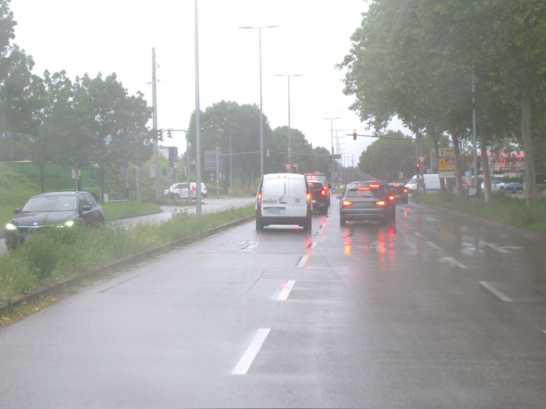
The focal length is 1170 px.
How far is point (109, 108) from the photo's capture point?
76.0 m

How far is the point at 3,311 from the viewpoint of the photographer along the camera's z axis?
12809mm

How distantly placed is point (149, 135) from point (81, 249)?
58.5 meters

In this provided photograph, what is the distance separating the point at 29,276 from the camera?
1454 centimetres

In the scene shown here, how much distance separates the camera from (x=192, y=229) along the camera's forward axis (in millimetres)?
28255

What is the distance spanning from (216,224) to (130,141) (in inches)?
1731

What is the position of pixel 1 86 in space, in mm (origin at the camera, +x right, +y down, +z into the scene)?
(-11315, -4907, 48774)

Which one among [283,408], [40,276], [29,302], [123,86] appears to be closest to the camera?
[283,408]

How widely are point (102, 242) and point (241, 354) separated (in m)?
10.1

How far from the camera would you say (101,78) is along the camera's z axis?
76.7m

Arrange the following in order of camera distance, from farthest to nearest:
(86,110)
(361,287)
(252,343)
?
1. (86,110)
2. (361,287)
3. (252,343)

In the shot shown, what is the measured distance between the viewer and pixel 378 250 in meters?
41.0

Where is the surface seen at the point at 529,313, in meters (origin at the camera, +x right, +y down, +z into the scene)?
(3.07, 1.30, 14.03)

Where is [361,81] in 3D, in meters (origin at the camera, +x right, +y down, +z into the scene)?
(4.76, -6.55, 62.56)

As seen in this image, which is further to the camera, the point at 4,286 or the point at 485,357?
the point at 4,286

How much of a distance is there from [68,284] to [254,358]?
20.0 ft

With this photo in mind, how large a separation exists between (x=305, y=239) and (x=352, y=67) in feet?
94.2

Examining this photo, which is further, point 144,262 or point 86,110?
point 86,110

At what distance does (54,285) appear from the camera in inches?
607

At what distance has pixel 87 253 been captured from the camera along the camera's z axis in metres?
17.9

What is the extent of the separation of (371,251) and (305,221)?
6027 millimetres

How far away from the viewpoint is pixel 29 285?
567 inches
